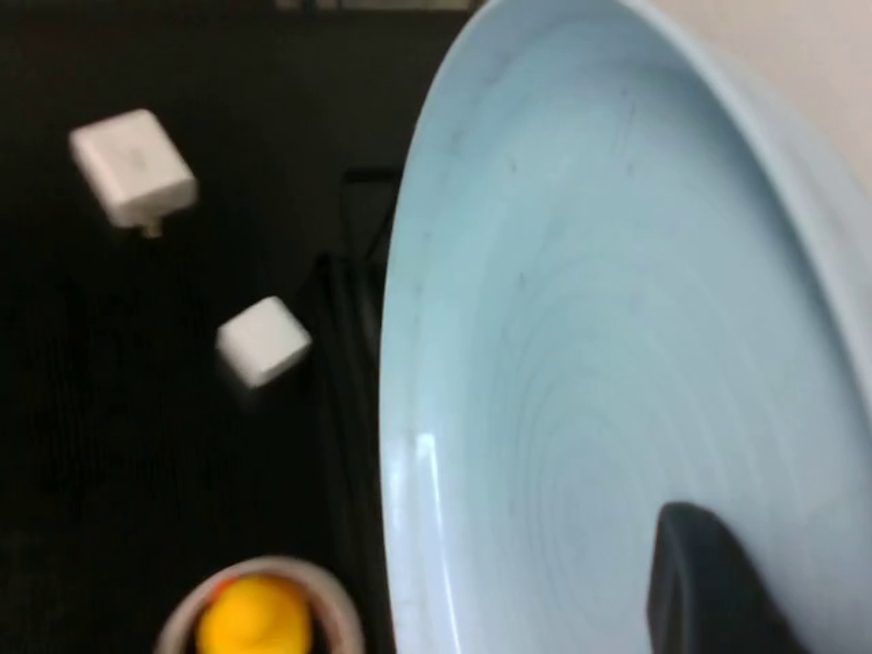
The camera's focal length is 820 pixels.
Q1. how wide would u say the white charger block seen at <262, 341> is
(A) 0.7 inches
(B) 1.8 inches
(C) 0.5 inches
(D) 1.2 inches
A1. B

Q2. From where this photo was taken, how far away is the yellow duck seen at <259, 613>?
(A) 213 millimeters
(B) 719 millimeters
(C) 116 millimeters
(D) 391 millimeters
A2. D

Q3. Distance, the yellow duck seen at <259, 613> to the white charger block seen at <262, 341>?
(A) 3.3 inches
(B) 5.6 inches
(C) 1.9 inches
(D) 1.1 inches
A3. B

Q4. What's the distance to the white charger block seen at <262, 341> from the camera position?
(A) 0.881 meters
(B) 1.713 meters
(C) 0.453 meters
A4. C

